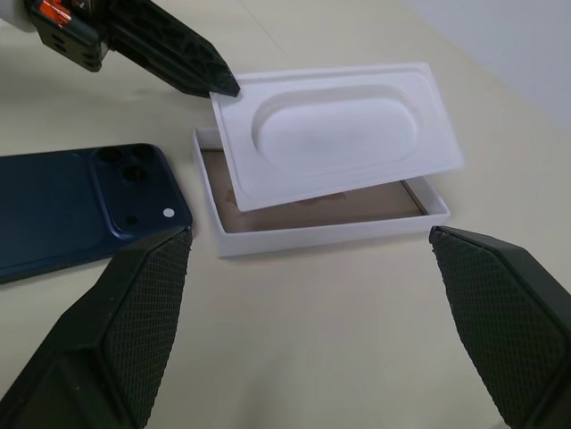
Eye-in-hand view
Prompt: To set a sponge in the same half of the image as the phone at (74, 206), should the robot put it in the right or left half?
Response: left

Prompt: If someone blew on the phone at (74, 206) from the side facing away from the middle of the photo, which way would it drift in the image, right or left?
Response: right

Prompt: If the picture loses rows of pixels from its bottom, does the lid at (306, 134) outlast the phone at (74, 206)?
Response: yes

